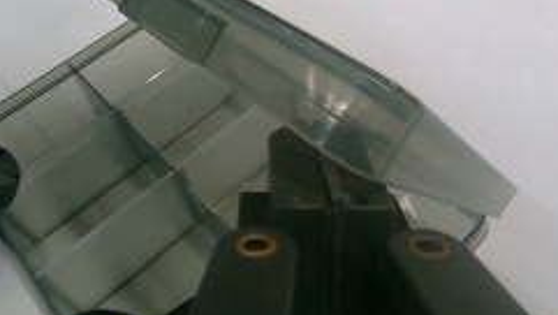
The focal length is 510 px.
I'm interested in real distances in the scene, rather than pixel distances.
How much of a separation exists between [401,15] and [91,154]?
0.635 ft

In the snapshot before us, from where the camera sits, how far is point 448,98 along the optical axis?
0.258 metres

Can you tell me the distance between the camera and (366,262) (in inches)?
3.07

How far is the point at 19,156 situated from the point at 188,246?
11.7cm

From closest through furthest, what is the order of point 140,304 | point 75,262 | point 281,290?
1. point 281,290
2. point 75,262
3. point 140,304

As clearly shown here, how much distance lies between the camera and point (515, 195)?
0.724 feet

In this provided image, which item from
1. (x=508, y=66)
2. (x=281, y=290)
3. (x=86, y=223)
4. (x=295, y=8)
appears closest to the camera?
(x=281, y=290)

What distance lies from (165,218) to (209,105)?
0.077 metres

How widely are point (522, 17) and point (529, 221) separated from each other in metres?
0.133

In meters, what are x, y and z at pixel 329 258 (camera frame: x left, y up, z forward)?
(-0.008, -0.015, 0.078)

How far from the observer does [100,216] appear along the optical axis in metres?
0.240

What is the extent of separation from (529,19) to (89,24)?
0.275m

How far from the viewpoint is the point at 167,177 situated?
0.196 metres

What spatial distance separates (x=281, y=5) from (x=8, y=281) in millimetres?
218

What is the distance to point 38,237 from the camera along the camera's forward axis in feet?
0.765

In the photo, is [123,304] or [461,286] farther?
[123,304]

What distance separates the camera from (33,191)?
21.7 cm

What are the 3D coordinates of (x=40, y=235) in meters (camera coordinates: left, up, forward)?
(0.112, -0.036, 0.233)

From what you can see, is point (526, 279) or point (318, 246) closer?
point (318, 246)

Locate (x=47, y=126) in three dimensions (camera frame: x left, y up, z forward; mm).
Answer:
(131, 18, 281)

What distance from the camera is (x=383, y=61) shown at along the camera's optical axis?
27.8 centimetres

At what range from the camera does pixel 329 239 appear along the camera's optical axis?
0.255 feet

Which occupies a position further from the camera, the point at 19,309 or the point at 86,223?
the point at 86,223
